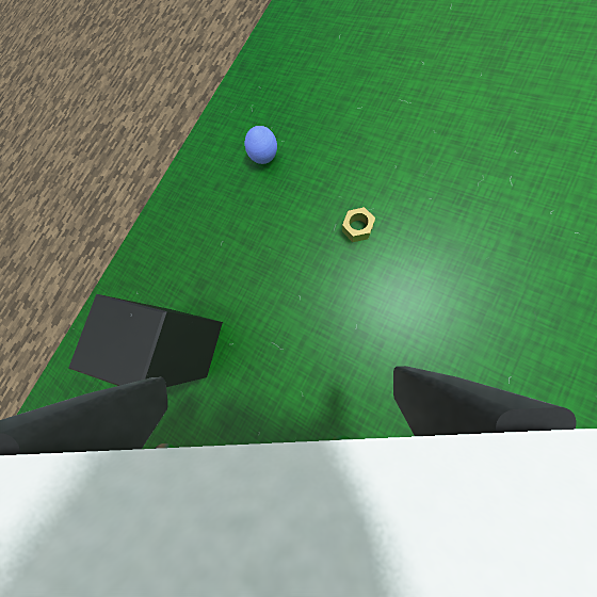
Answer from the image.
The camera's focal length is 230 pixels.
So how far away from us is the nut at (x=358, y=216) in this picture?
a) 9 inches
b) 6 inches
Answer: a) 9 inches
So how far away from us is the ball at (x=260, y=144) in this picture?
a) 9 inches
b) 23 inches
c) 14 inches
d) 37 inches
Answer: a) 9 inches
So how far away from us is the block at (x=144, y=343) in this picture?
a) 15 inches
b) 6 inches
c) 4 inches
d) 9 inches
Answer: b) 6 inches
So how far away from us is pixel (x=12, y=146) in this picture?
a) 102 inches
b) 55 inches
Answer: b) 55 inches
So how far away from us is pixel (x=187, y=272) in this picture?
a) 10 inches
b) 19 inches
Answer: a) 10 inches
So how far away from us is pixel (x=111, y=84) in this picture?
a) 114 inches
b) 248 inches
c) 24 inches
d) 52 inches
Answer: d) 52 inches
From the camera's point of view, is pixel (x=150, y=112) or pixel (x=582, y=238) farther away?
a) pixel (x=150, y=112)
b) pixel (x=582, y=238)
Answer: a) pixel (x=150, y=112)
